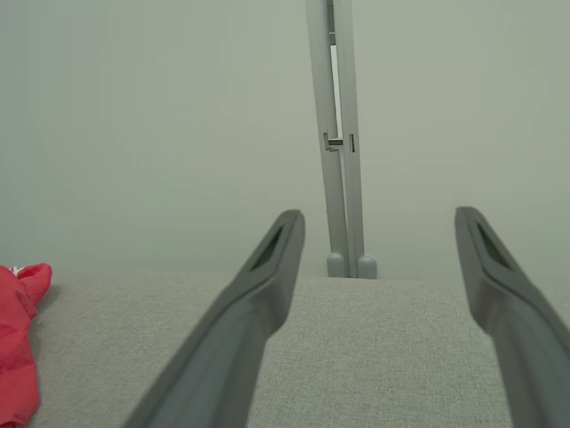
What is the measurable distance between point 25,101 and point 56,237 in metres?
0.332

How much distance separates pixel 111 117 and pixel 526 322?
93.0 cm

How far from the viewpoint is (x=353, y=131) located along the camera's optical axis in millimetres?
694

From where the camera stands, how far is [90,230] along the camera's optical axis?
101.2 cm

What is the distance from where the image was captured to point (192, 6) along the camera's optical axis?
722 millimetres

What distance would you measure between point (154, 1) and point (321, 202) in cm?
49.6

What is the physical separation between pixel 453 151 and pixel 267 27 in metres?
0.410

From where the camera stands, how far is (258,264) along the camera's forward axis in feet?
0.310

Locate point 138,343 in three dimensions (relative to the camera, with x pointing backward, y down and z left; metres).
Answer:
(-0.422, 0.129, 0.143)

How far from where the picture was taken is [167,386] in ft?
0.221

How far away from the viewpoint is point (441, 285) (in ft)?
1.481

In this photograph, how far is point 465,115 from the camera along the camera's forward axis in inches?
24.07

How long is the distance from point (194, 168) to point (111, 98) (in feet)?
0.730

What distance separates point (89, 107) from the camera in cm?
88.1

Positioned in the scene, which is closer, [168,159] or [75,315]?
[75,315]

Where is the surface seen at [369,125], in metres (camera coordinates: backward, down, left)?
(-0.679, -0.163, -0.155)

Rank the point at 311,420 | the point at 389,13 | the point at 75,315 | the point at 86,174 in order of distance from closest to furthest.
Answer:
the point at 311,420 → the point at 75,315 → the point at 389,13 → the point at 86,174

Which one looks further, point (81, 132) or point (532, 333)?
point (81, 132)

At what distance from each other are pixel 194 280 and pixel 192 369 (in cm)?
49.2

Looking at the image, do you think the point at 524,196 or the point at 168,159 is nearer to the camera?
the point at 524,196

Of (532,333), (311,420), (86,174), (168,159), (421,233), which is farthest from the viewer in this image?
(86,174)

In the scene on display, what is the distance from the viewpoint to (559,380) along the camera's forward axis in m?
0.057

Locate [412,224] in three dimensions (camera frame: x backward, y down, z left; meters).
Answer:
(-0.722, 0.023, -0.253)
